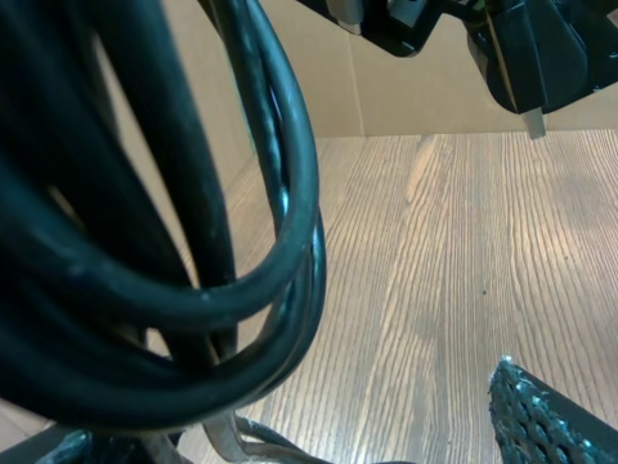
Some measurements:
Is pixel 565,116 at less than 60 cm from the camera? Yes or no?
no
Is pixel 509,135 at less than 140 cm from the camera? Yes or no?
yes
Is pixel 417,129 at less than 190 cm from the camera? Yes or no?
yes
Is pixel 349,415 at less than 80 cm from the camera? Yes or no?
yes
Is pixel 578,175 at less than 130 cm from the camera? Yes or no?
yes
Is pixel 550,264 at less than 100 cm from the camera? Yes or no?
yes
